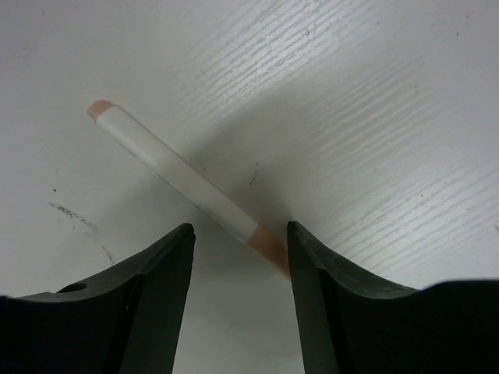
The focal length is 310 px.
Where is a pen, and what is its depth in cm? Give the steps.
Pixel: (181, 179)
Endpoints: (186, 196), (202, 176)
Size in the image = √((202 - 186)² + (196 - 176)²) = 26 px
Physical size ≈ 1.3 cm
Depth = focal length × physical size / size in the image = 310 × 1.3 / 26 = 15.5 cm
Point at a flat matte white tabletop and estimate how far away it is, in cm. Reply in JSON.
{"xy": [374, 109], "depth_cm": 13.4}
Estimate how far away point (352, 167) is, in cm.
14.2
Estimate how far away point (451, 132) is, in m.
0.134
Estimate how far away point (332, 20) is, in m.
0.125
